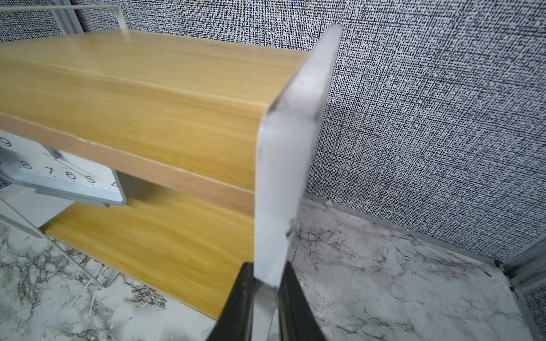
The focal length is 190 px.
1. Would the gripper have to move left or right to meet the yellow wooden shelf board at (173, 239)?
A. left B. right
A. left
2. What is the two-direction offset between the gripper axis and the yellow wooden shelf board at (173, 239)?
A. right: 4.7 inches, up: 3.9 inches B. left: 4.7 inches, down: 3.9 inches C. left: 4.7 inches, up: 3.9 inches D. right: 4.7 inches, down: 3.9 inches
B. left: 4.7 inches, down: 3.9 inches
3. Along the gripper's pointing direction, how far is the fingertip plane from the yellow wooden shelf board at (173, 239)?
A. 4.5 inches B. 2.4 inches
A. 4.5 inches
